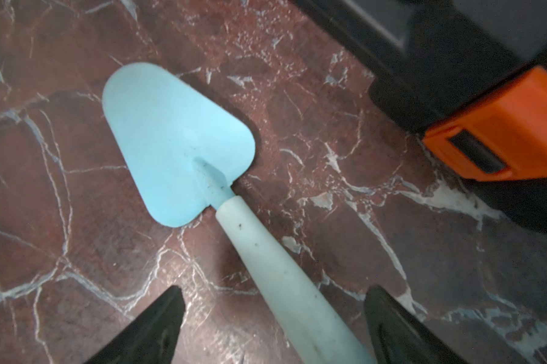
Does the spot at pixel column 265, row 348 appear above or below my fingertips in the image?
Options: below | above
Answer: below
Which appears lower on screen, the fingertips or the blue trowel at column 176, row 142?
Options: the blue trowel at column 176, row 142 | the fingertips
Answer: the fingertips
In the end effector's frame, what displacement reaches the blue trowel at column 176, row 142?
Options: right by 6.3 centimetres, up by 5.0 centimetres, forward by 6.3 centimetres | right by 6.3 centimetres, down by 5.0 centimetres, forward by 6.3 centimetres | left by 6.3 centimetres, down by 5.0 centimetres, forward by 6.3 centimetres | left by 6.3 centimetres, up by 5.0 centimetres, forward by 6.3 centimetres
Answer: left by 6.3 centimetres, up by 5.0 centimetres, forward by 6.3 centimetres
